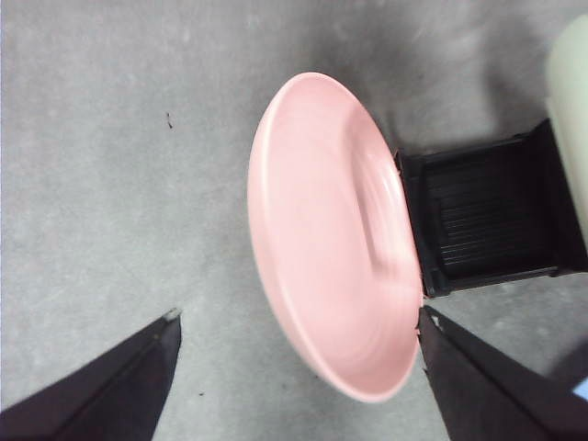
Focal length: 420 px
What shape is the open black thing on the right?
Roughly rectangular
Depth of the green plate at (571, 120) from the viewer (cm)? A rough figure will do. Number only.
20
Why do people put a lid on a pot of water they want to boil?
A lid keeps the heat in, so the water boils sooner.
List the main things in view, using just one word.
Dishes
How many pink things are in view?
Just one
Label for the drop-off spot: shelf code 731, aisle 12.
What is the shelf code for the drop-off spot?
The shelf code is 731.
